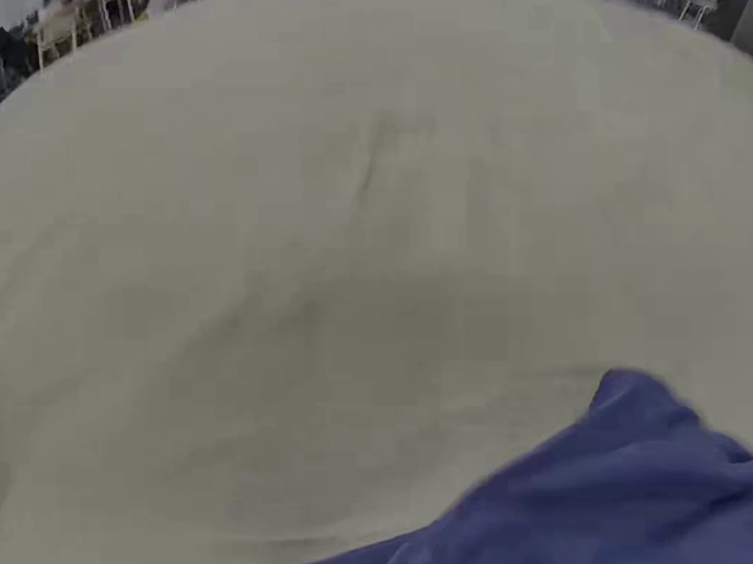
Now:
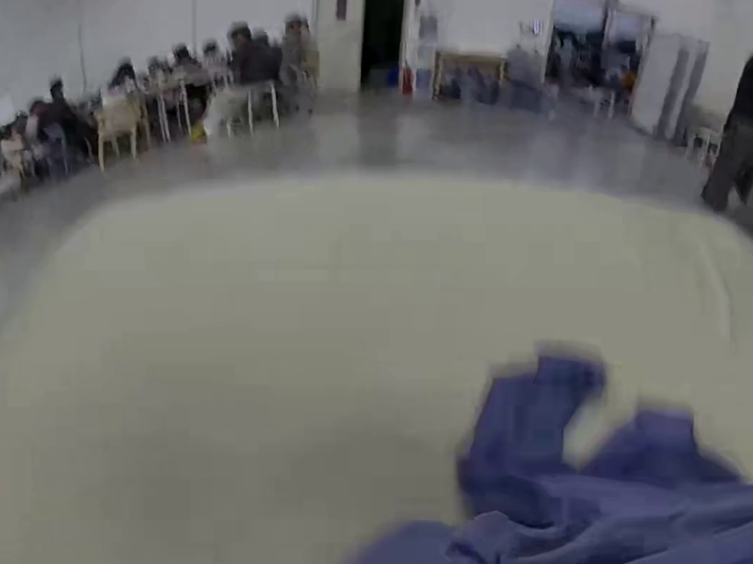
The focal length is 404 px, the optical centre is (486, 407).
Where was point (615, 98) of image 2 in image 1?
out of view
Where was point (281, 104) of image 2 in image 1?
out of view
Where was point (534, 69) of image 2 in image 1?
out of view
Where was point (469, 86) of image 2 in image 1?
out of view
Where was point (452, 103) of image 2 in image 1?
out of view
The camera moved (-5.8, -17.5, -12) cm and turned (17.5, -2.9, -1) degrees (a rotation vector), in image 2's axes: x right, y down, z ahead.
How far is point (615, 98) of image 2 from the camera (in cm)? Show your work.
Same point in image 1: out of view, so can't triangulate
Estimated depth ≈ 546.9 cm
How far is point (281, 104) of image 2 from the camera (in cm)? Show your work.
Same point in image 1: out of view, so can't triangulate
Estimated depth ≈ 326.8 cm
